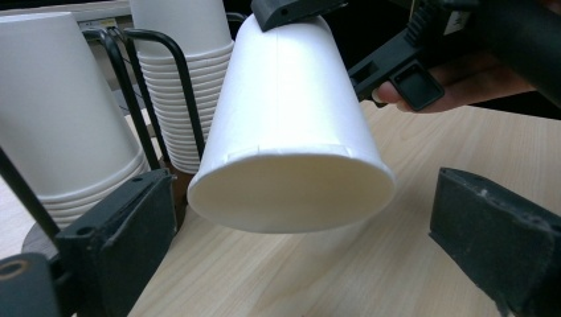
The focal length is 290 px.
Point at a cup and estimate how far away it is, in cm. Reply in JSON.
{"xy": [295, 176], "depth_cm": 9.3}
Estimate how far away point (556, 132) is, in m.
0.30
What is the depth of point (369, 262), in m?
0.18
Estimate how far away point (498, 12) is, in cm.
13.5
